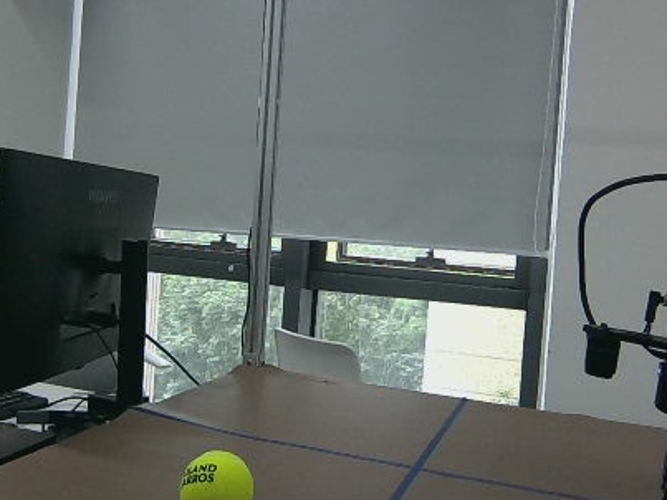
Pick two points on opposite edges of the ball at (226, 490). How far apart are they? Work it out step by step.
Physical size: about 6.4 cm
Endpoints: (181, 490), (252, 490)
Apparent size = 252 - 181 = 71 px
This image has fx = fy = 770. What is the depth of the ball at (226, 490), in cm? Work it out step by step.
Distance = focal length * physical size / apparent size = 770 * 6.4 / 71 = 69.4 cm
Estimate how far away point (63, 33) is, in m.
2.73
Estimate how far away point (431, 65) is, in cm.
247.3
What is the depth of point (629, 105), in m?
2.24
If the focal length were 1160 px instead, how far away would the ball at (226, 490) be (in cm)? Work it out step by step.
Distance = focal length * physical size / apparent size = 1160 * 6.4 / 71 = 104.6 cm
